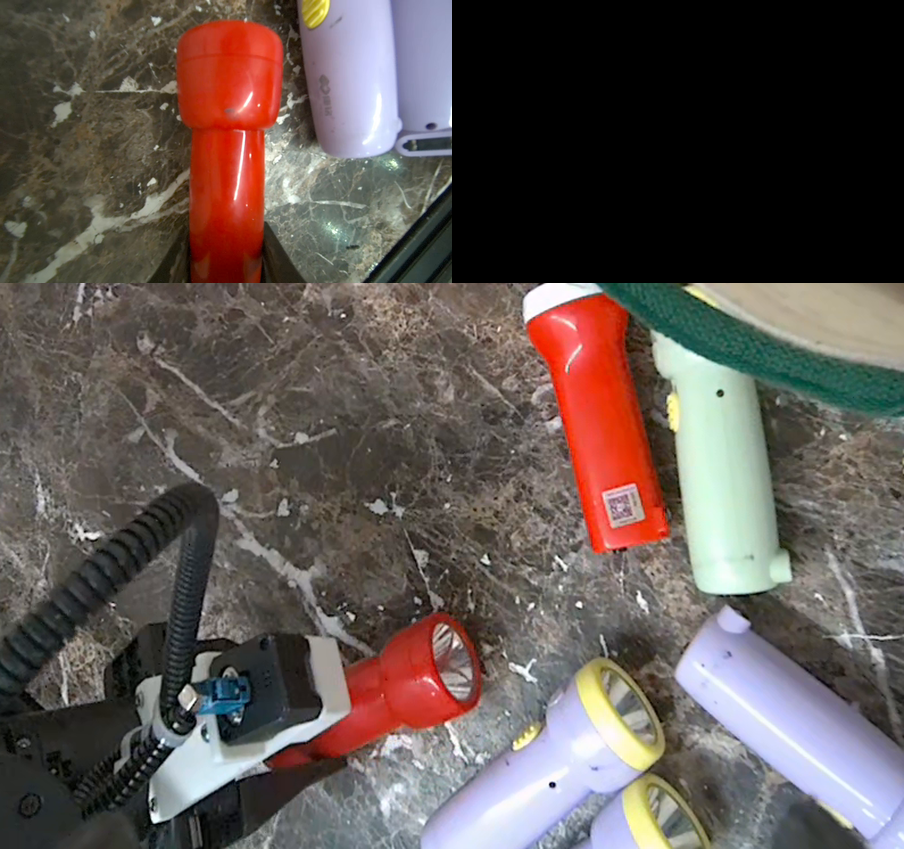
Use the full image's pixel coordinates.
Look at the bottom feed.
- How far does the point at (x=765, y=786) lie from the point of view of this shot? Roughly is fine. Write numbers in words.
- Thirty-five centimetres
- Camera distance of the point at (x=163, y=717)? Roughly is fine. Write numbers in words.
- Twenty-eight centimetres
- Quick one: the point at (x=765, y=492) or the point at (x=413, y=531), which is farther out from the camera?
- The point at (x=413, y=531)
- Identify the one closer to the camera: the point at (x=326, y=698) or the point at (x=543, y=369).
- The point at (x=326, y=698)
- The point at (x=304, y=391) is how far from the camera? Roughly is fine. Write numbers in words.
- Forty-three centimetres
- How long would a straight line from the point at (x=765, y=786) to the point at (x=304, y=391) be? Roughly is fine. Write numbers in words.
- Thirty centimetres
